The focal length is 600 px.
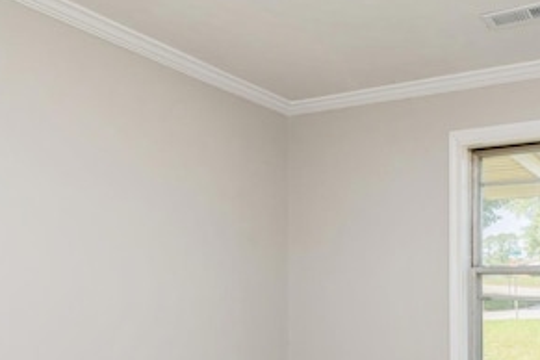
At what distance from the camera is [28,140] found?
255 centimetres

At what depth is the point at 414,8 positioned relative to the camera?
96.3 inches

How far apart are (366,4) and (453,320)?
64.6 inches

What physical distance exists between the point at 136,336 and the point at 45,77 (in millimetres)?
1140

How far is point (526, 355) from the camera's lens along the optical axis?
9.56ft

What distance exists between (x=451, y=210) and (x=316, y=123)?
41.4 inches

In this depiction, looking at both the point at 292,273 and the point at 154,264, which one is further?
the point at 292,273

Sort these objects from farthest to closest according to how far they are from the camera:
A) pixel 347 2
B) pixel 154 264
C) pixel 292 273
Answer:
1. pixel 292 273
2. pixel 154 264
3. pixel 347 2

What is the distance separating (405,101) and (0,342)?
2.26 metres

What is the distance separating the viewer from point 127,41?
2914mm

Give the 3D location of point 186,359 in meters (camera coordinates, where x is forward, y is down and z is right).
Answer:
(3.02, 0.89, -0.40)

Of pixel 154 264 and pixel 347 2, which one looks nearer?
pixel 347 2

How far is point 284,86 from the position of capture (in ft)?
11.5

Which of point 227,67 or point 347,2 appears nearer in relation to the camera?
point 347,2

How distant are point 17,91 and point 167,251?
0.93m

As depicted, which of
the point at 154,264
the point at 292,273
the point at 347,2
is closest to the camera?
the point at 347,2

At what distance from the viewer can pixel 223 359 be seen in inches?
127

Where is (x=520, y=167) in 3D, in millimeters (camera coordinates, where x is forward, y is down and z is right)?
(3064, -77, 1345)

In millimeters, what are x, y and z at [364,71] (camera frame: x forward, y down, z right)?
(3195, -561, 508)

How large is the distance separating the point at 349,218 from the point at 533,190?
3.50 feet

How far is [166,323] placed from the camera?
2.95 m

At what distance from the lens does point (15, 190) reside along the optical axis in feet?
8.14

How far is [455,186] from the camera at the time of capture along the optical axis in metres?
3.12
